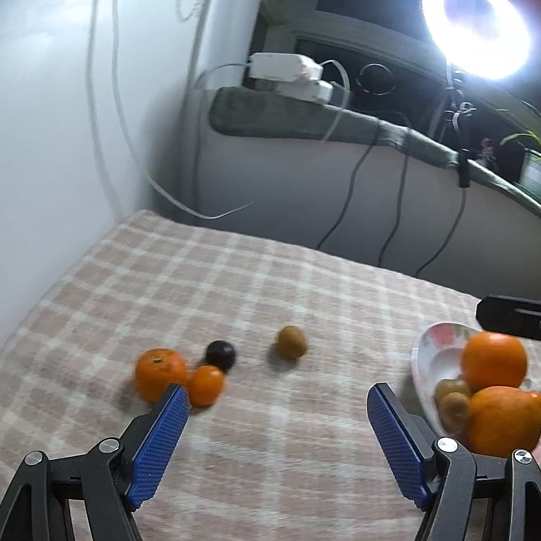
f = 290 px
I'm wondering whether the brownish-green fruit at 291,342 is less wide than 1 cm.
no
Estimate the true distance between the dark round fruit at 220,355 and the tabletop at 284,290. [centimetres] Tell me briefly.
Somewhere around 12 cm.
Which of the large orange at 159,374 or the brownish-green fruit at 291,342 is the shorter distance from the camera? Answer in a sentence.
It looks like the large orange is nearer.
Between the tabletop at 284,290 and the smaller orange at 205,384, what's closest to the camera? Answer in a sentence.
The smaller orange is nearer the lens.
